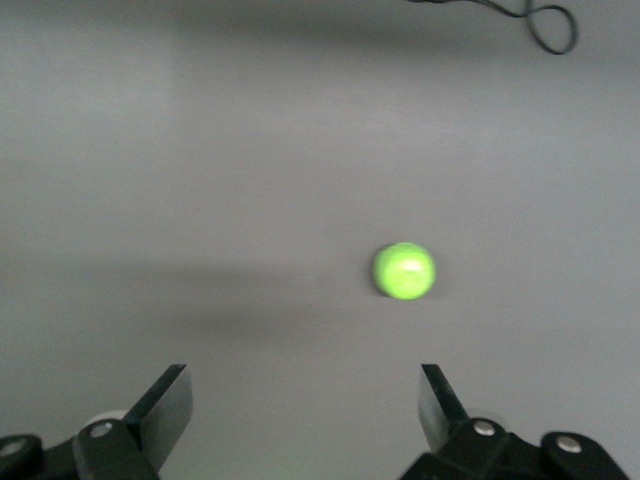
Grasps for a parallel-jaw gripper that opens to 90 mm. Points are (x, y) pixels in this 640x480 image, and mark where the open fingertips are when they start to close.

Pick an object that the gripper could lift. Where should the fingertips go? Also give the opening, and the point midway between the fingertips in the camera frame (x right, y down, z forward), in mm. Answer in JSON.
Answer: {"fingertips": [[377, 292], [429, 247]], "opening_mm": 90, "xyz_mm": [107, 38, 515]}

